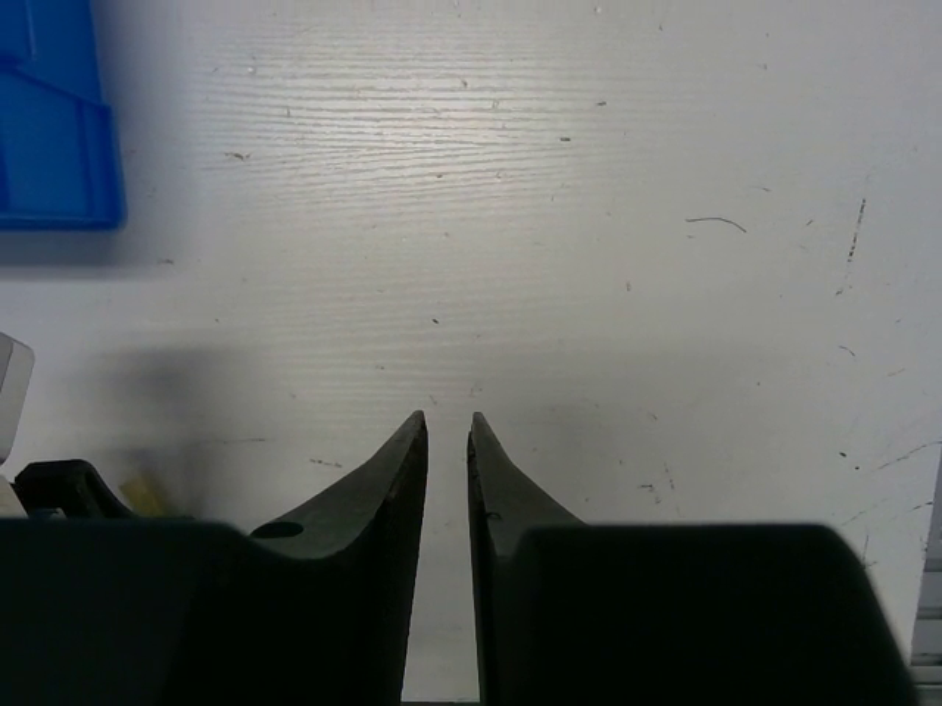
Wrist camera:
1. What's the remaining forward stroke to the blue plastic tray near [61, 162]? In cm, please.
12.2 cm more.
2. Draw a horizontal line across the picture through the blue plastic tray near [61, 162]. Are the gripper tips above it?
No.
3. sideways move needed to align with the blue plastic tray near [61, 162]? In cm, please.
15.8 cm left.
